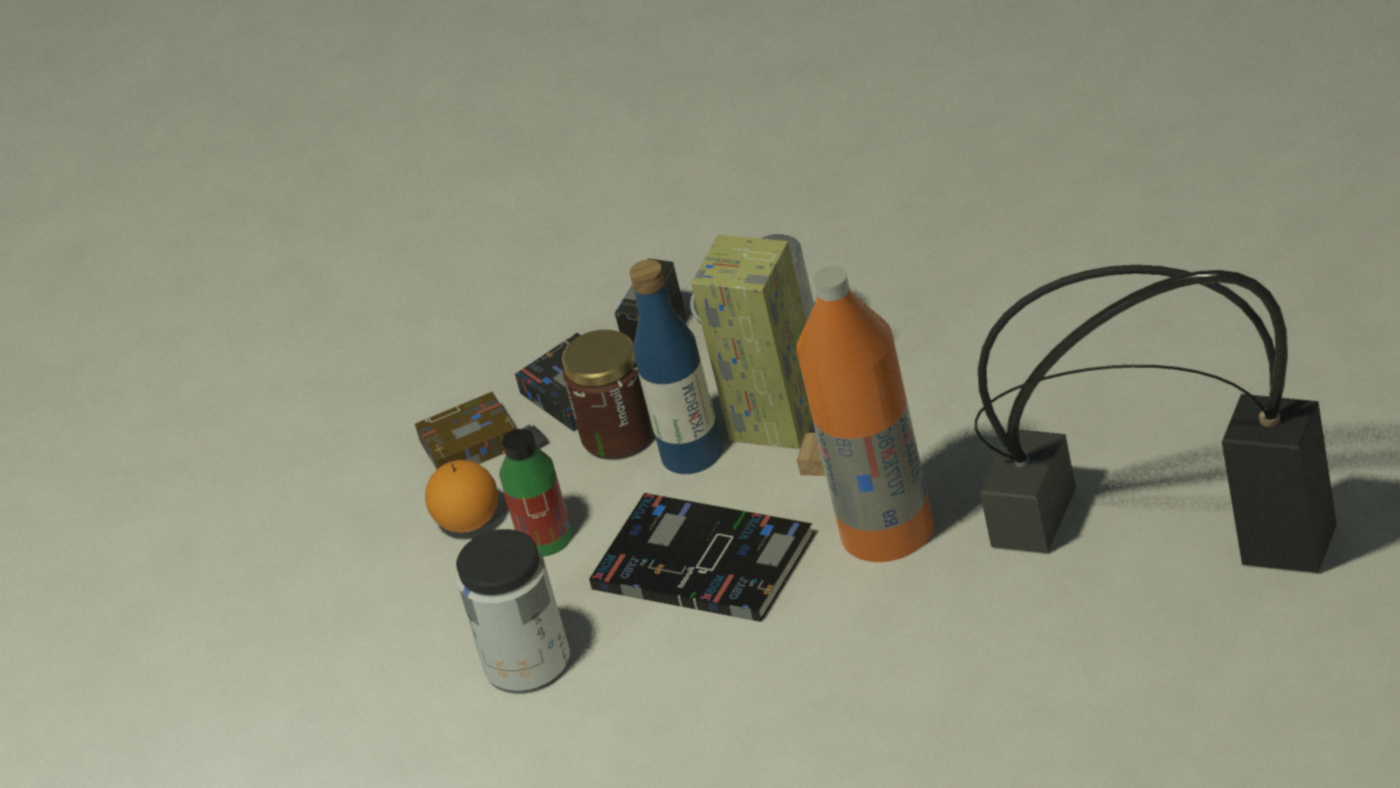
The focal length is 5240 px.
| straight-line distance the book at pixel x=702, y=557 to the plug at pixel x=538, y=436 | 27 cm. |
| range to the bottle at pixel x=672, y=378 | 491 cm. |
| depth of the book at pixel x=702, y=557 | 488 cm. |
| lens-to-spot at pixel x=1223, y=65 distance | 531 cm. |
